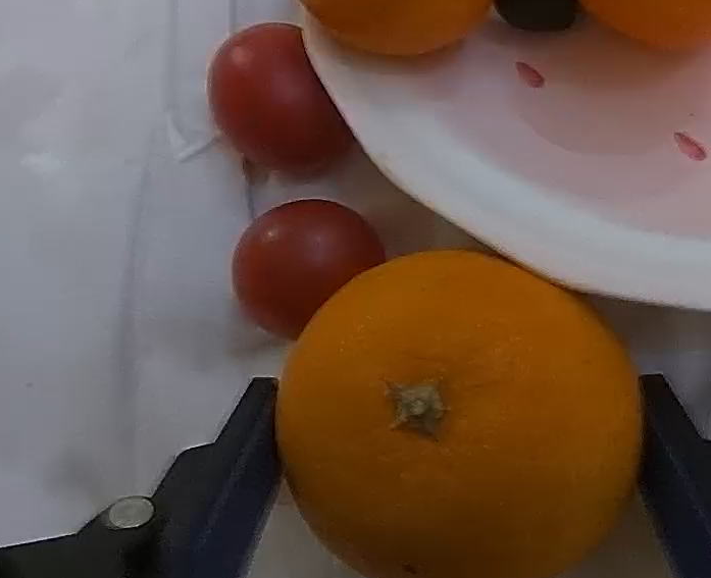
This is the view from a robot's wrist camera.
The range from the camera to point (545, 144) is 12 cm.
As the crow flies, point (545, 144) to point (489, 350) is 6 cm.
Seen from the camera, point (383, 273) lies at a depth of 10 cm.
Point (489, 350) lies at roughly 9 cm from the camera.
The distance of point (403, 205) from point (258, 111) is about 4 cm.
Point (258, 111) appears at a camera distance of 13 cm.
